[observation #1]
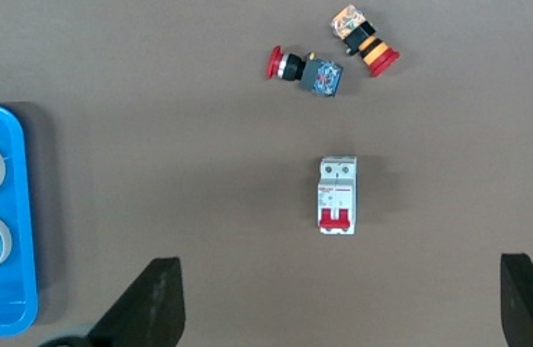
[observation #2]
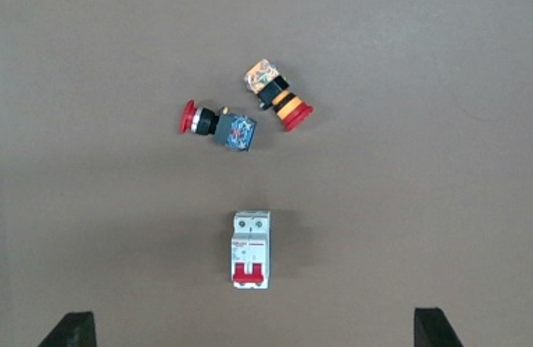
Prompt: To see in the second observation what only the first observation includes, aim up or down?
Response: down

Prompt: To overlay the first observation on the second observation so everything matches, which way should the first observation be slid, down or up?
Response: down

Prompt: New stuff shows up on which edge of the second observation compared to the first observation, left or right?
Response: right

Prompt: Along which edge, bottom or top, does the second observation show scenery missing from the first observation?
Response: top

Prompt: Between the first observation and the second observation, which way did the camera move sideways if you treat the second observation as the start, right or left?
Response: left

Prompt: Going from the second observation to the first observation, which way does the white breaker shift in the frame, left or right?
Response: right

